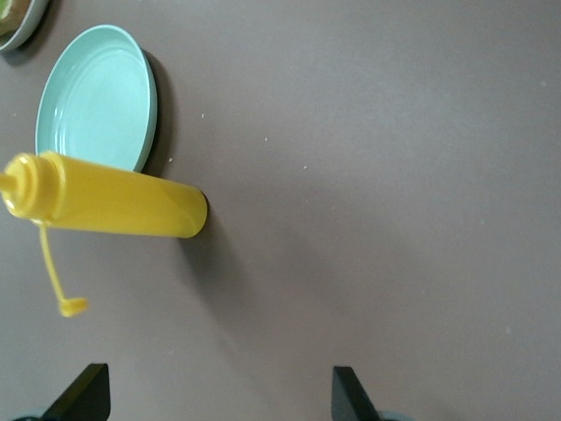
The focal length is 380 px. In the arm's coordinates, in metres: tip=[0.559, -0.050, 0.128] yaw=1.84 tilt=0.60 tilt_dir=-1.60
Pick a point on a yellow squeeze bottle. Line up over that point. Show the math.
Yellow squeeze bottle: at (58, 190)
Spot straight below the gripper: (329, 326)
Gap right in the picture ≈ -0.113 m
Gap up in the picture ≈ 0.090 m
Picture right, in the arm's axes = (cos(yaw), sin(yaw)) = (cos(1.84), sin(1.84)) = (-0.266, 0.964)
Picture up, in the arm's axes = (-sin(yaw), cos(yaw)) = (-0.964, -0.266)
Move = gap right × picture right + gap up × picture up = -0.113 × (-0.266, 0.964) + 0.090 × (-0.964, -0.266) = (-0.057, -0.133) m
Target = tip + move = (0.559, -0.050) + (-0.057, -0.133) = (0.502, -0.183) m
Length of the move = √((-0.057)² + (-0.133)²) = 0.145 m
Already lined up (within 0.02 m)? 0.145 ≥ 0.02, so no
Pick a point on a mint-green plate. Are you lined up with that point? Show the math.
Mint-green plate: at (97, 109)
Spot straight below the gripper: (329, 326)
Gap right in the picture ≈ -0.265 m
Gap up in the picture ≈ 0.215 m
Picture right, in the arm's axes = (cos(yaw), sin(yaw)) = (cos(1.84), sin(1.84)) = (-0.266, 0.964)
Picture up, in the arm's axes = (-sin(yaw), cos(yaw)) = (-0.964, -0.266)
Move = gap right × picture right + gap up × picture up = -0.265 × (-0.266, 0.964) + 0.215 × (-0.964, -0.266) = (-0.137, -0.313) m
Target = tip + move = (0.559, -0.050) + (-0.137, -0.313) = (0.422, -0.363) m
Length of the move = √((-0.137)² + (-0.313)²) = 0.342 m
Lined up (within 0.02 m)? 0.342 ≥ 0.02, so no
